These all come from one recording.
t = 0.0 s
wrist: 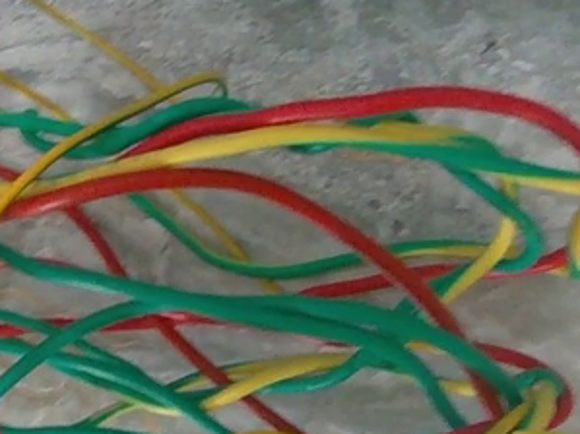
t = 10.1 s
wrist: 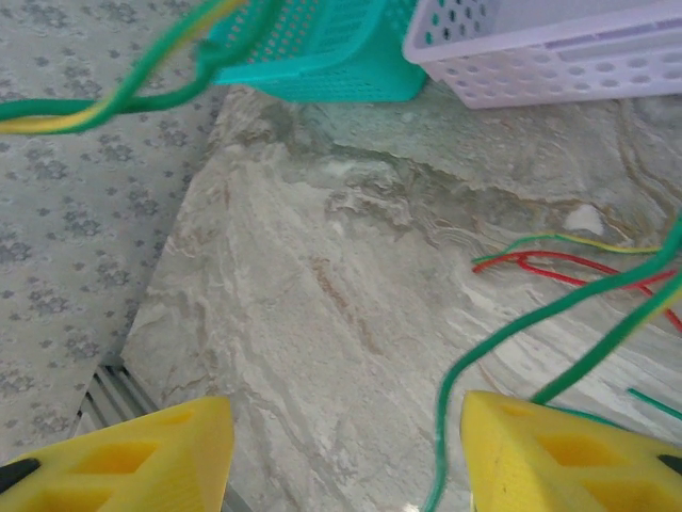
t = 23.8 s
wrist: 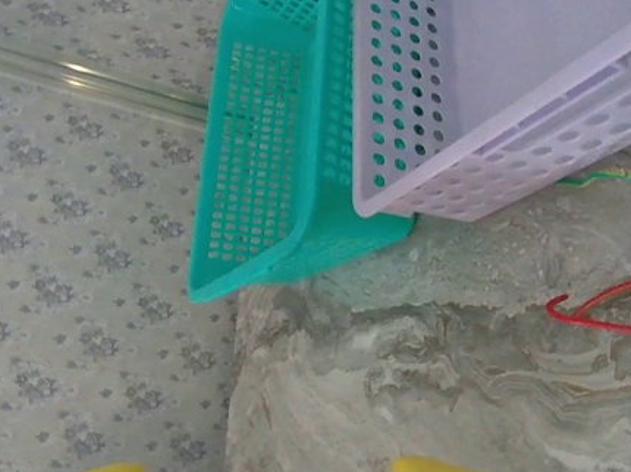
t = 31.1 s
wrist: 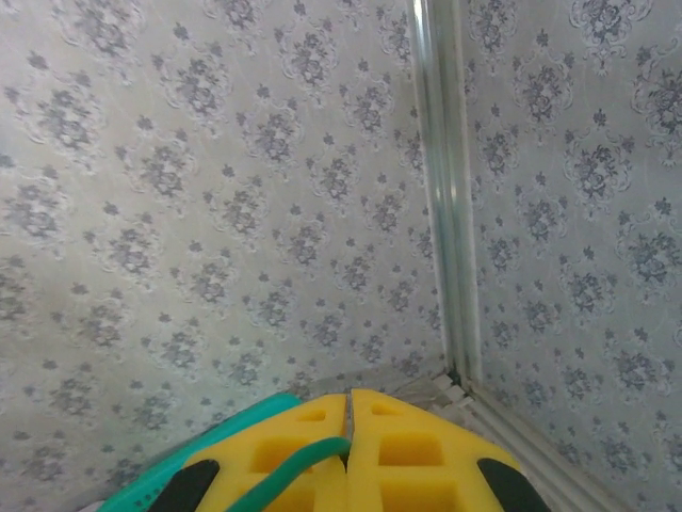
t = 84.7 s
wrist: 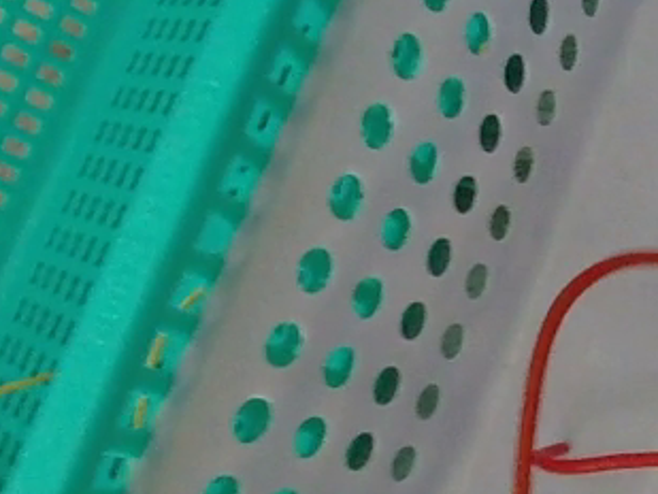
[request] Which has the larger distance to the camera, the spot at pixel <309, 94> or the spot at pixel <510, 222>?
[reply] the spot at pixel <510, 222>
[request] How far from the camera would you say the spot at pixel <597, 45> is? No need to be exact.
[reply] around 20cm
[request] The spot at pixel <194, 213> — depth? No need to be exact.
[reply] around 13cm
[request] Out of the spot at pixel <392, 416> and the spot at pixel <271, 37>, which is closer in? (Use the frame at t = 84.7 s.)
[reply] the spot at pixel <271, 37>
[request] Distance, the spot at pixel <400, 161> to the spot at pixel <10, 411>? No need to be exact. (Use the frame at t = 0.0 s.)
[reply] around 11cm
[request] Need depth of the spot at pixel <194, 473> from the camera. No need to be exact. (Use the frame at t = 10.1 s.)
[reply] around 7cm
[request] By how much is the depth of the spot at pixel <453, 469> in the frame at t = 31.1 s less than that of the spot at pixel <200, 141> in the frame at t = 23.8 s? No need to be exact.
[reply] 78cm
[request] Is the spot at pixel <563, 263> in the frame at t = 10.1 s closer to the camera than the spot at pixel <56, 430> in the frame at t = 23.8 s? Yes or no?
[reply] yes
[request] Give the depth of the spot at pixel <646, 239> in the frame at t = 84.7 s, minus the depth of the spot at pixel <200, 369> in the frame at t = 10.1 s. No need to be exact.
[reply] -27cm
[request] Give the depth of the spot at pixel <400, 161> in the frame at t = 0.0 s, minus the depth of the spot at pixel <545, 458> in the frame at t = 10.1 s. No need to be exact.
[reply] 10cm
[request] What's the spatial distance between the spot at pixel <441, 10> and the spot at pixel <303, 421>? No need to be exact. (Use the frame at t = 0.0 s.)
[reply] around 9cm
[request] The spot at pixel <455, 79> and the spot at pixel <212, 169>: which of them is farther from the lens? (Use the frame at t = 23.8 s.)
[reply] the spot at pixel <212, 169>
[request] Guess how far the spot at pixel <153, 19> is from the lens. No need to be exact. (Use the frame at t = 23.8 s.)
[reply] around 69cm
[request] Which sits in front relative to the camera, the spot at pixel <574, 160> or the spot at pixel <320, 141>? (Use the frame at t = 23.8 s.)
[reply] the spot at pixel <574, 160>
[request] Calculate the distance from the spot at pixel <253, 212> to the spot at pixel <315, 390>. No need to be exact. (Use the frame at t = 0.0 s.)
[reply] around 4cm
